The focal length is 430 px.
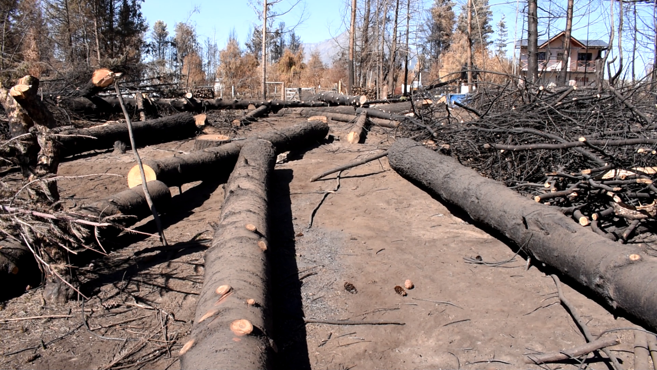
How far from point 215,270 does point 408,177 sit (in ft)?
13.0

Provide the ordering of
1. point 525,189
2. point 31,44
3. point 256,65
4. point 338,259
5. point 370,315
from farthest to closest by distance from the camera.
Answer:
point 256,65
point 31,44
point 525,189
point 338,259
point 370,315

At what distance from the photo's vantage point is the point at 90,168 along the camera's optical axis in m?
7.16

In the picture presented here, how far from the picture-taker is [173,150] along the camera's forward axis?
342 inches

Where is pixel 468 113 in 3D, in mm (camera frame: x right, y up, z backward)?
(2705, 1372, -8266)

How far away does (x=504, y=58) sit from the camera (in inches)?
1181

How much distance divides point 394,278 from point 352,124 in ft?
24.4

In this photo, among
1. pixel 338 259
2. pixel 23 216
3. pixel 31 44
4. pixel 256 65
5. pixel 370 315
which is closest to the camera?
pixel 23 216

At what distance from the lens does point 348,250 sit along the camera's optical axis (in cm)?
439

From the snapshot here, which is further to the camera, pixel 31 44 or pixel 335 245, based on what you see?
pixel 31 44

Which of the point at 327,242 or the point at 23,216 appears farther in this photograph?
the point at 327,242

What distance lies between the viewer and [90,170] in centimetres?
704

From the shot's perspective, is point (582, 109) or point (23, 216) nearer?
point (23, 216)

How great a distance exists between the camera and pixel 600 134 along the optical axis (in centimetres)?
511

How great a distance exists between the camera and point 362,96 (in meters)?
13.6

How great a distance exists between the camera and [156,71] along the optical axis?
62.8 feet

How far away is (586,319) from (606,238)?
0.79m

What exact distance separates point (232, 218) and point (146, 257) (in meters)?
0.93

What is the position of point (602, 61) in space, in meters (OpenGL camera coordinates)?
(4.23, 1.91, -6.63)

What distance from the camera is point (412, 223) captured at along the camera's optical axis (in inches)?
202

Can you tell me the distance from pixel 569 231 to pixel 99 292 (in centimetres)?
397

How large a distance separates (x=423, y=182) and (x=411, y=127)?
7.34ft

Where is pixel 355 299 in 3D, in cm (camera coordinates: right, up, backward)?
(22, -94, -353)
